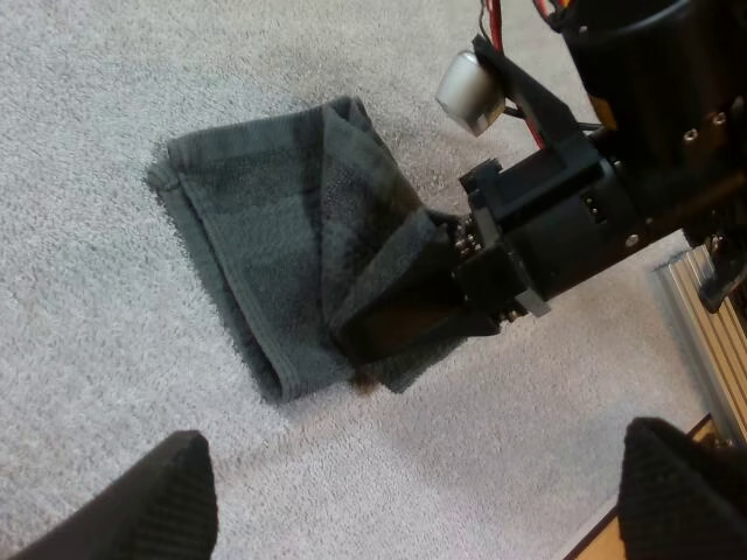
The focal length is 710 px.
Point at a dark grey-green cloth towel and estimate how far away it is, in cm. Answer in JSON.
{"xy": [297, 212], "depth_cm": 36.7}
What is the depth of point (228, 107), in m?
0.362
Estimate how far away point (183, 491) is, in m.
0.089
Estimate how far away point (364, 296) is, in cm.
30.7
